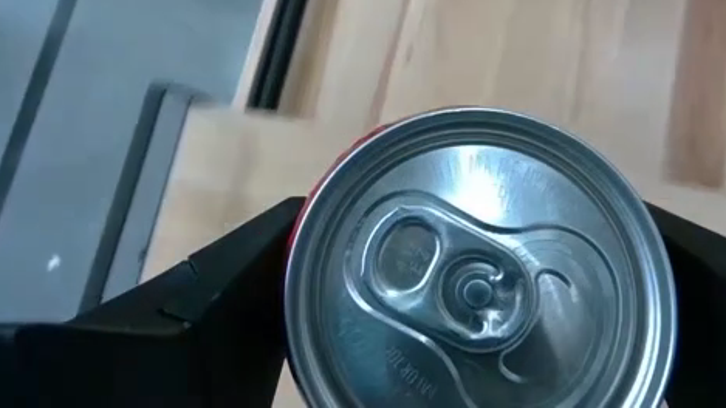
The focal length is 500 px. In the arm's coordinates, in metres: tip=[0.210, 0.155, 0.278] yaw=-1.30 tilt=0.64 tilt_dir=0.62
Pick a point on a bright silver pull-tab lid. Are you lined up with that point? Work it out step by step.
Bright silver pull-tab lid: pixel (480, 268)
Spot straight below the gripper: (459, 221)
Error right in the image ≈ 0.008 m
Error up in the image ≈ -0.009 m
Image right, in the arm's axes = (cos(yaw), sin(yaw)) = (cos(-1.30), sin(-1.30)) = (0.267, -0.964)
Image up, in the arm's axes = (-sin(yaw), cos(yaw)) = (0.964, 0.267)
Move = error right × image right + error up × image up = 0.008 × (0.267, -0.964) + (-0.009) × (0.964, 0.267) = (-0.007, -0.010) m
Goal = tip + move = (0.210, 0.155) + (-0.007, -0.010) = (0.203, 0.145) m
Length of the move = √((-0.007)² + (-0.010)²) = 0.012 m
Lined up (within 0.02 m)? 0.012 < 0.02, so yes
